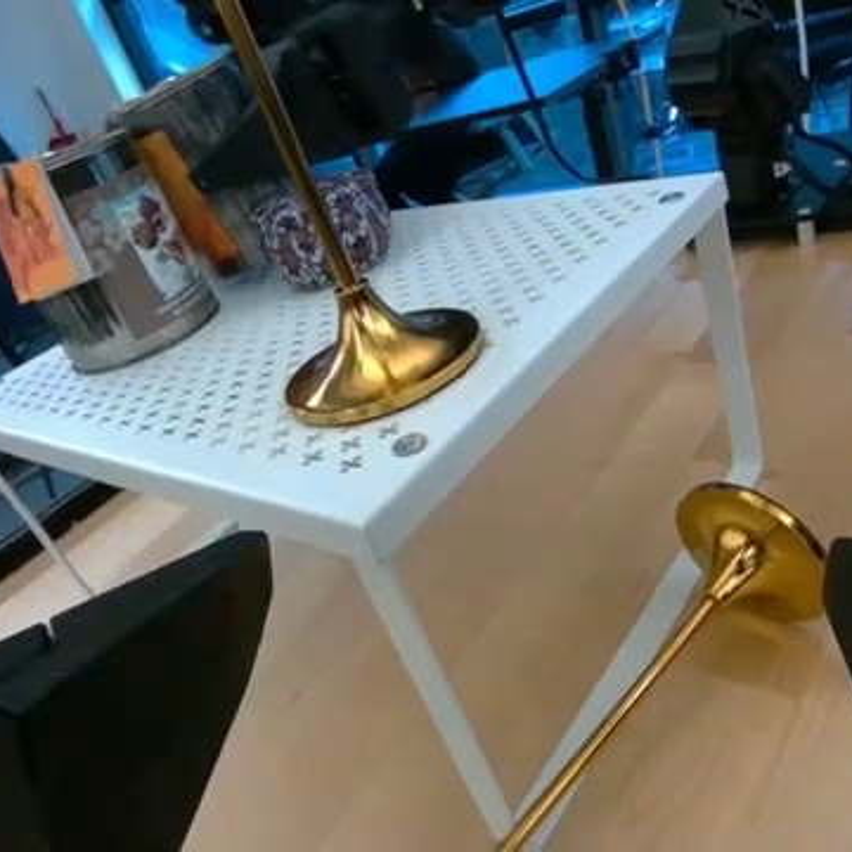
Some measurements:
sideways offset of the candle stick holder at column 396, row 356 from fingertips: 34 mm left.
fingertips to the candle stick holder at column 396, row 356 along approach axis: 133 mm.
